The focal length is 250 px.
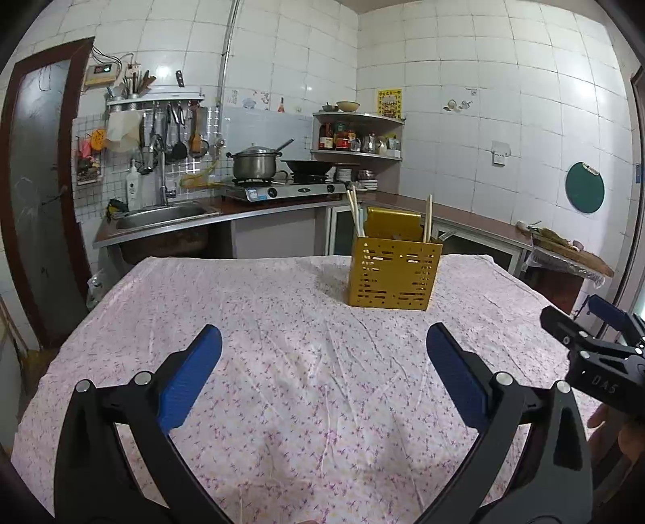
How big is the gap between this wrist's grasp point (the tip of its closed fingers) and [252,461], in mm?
174

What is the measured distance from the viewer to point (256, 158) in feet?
3.980

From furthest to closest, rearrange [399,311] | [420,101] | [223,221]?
1. [420,101]
2. [223,221]
3. [399,311]

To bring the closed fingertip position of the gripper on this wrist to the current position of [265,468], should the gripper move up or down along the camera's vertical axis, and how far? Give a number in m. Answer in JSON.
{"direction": "down", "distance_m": 0.160}

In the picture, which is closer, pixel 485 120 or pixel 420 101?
pixel 485 120

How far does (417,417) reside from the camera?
8.86 inches

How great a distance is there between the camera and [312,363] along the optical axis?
30.6cm

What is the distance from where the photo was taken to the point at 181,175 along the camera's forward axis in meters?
1.246

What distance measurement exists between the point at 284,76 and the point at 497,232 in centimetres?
179.0

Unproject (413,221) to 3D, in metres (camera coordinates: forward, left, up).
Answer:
(0.460, -0.178, 0.069)

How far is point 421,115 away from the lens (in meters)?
1.687

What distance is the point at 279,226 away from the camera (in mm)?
1309

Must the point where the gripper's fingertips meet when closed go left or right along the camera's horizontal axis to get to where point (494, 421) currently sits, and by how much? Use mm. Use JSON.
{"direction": "right", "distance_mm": 48}

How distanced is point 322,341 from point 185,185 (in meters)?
1.348

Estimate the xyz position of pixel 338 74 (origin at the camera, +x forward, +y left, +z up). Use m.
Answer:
(1.829, -0.149, 1.669)

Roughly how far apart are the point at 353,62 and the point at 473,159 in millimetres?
1495

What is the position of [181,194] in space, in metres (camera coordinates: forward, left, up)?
(1.279, 0.834, 0.374)

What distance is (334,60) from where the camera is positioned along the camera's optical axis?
173.9cm

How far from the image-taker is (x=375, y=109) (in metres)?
1.960

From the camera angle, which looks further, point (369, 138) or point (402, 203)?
point (369, 138)

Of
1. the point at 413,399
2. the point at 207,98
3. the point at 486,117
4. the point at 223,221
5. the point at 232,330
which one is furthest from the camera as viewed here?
the point at 486,117

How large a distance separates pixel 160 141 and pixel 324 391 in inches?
53.79

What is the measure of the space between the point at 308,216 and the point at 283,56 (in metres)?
1.309

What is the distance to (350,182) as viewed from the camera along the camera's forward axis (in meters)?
1.979

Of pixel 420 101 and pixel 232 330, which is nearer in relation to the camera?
pixel 232 330

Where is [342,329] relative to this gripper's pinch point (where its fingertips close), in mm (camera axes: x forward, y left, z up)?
(248, -32, -78)

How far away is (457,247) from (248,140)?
1490mm
